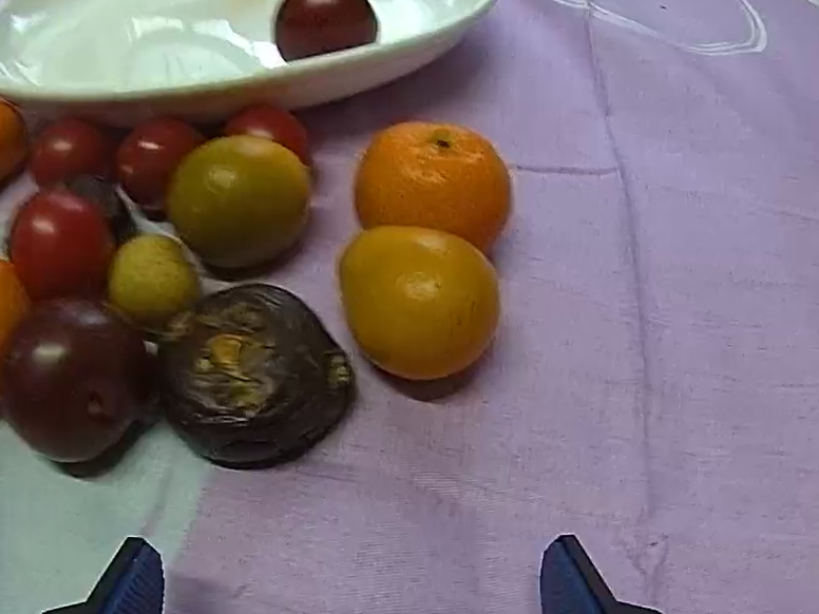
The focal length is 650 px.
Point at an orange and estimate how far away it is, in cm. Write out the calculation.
Location: (417, 291)
Opposite edges: (343, 303), (498, 303)
Apparent size = 498 - 343 = 155 px
Physical size ~ 3.6 cm
Distance = focal length * physical size / apparent size = 650 * 3.6 / 155 = 15.1 cm
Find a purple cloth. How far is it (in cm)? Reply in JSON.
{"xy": [793, 362], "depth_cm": 16.0}
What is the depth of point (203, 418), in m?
0.14
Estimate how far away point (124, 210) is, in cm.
18.8
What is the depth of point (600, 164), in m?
0.22
